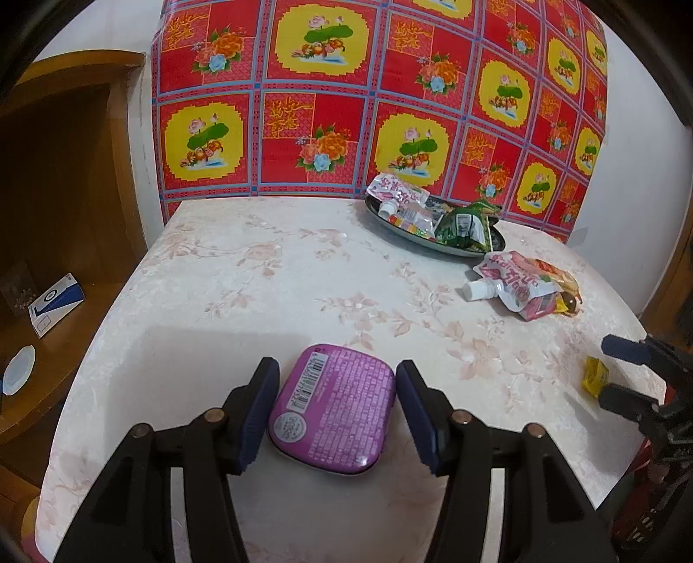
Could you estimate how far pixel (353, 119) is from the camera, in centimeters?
29.6 centimeters.
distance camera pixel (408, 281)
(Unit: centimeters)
20.6 centimeters.
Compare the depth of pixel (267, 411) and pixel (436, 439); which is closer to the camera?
Pixel (436, 439).
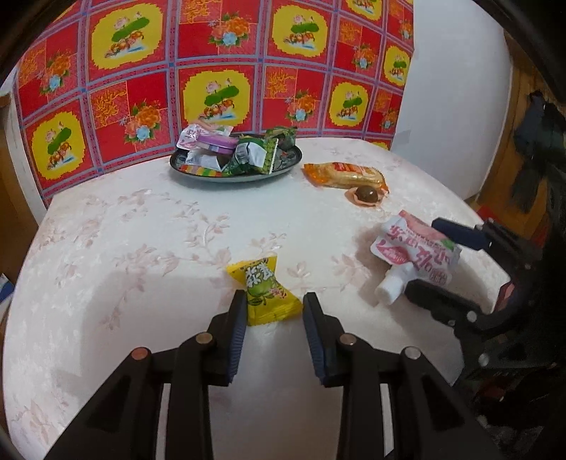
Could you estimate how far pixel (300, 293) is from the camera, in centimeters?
13.9 centimeters.
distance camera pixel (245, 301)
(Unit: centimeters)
11.2 centimeters.
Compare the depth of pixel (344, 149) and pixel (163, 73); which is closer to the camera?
Pixel (163, 73).
